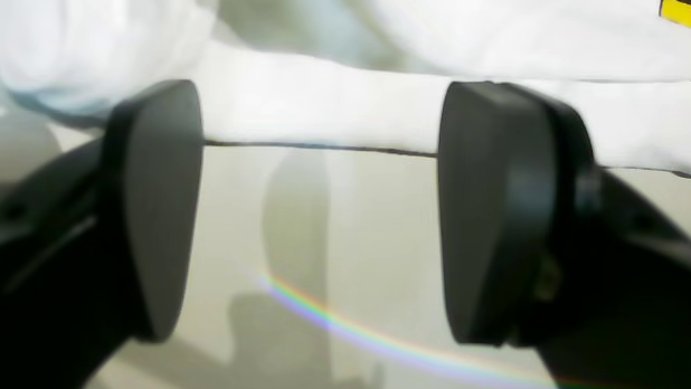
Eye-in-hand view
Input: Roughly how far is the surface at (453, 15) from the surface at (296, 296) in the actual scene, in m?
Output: Approx. 0.119m
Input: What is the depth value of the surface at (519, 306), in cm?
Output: Approx. 8.8cm
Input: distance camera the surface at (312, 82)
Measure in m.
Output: Approx. 0.191m
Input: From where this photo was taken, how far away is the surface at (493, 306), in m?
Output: Approx. 0.089m
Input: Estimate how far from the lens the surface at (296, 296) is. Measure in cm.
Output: Approx. 19.7cm
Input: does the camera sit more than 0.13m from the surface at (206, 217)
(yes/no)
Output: Yes
